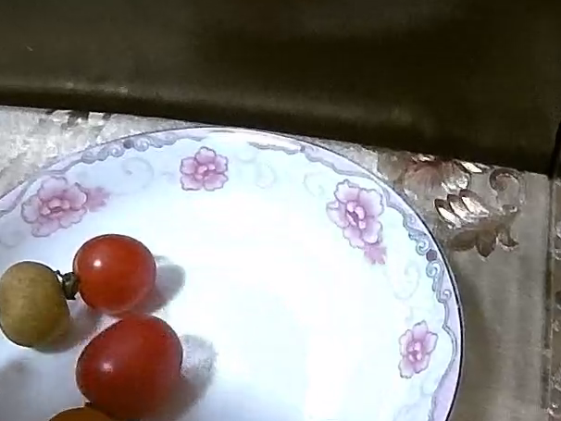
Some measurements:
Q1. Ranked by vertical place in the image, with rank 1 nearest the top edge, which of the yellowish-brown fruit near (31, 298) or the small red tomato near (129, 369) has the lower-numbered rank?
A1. the yellowish-brown fruit

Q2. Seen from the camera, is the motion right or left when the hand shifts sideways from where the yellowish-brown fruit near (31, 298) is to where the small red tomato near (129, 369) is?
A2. right

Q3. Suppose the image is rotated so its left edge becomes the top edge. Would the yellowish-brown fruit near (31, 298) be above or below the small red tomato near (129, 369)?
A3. above

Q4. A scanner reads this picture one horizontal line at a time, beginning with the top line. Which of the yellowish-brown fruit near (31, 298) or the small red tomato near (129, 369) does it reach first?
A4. the yellowish-brown fruit

